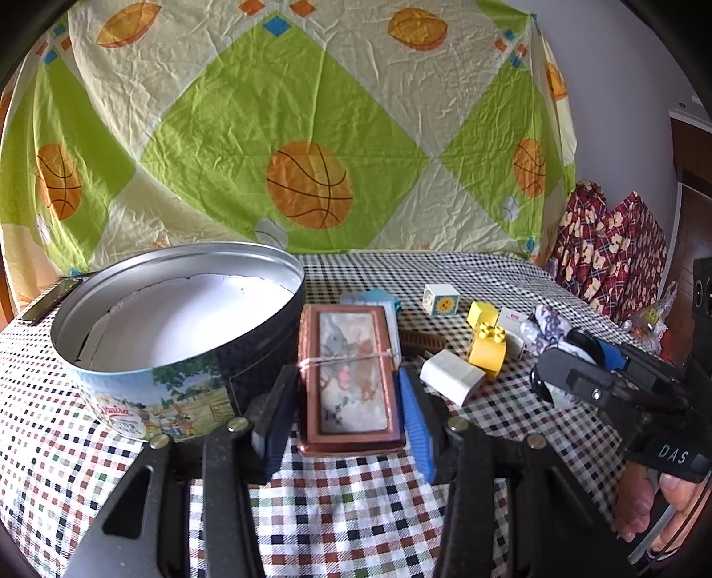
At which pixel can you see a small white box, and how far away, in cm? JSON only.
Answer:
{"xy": [452, 376], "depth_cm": 20.5}

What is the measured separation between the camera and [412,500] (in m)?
0.128

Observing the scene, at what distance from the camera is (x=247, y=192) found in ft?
1.337

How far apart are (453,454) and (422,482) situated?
0.100 m

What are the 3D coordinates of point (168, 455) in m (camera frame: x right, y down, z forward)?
(-0.053, 0.045, 0.058)

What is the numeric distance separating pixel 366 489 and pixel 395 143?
50.8 centimetres

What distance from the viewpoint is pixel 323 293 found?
0.368 metres

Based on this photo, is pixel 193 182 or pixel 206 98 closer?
pixel 206 98

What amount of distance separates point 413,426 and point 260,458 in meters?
0.053

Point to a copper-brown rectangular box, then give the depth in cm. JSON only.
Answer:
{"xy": [349, 374], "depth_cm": 11.2}

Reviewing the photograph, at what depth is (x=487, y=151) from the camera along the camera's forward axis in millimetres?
479

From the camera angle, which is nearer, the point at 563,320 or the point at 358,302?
the point at 563,320

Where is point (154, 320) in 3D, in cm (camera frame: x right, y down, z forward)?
(-22.5, 1.9, 25.8)

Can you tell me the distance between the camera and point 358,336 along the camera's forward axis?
12.5 centimetres

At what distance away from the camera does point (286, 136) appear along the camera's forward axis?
374 mm

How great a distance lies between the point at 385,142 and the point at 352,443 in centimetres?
48.2

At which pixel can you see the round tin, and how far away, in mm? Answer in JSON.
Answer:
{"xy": [187, 383], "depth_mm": 129}

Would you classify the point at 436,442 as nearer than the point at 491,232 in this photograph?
Yes

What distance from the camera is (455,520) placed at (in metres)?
0.043

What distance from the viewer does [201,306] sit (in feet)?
0.970
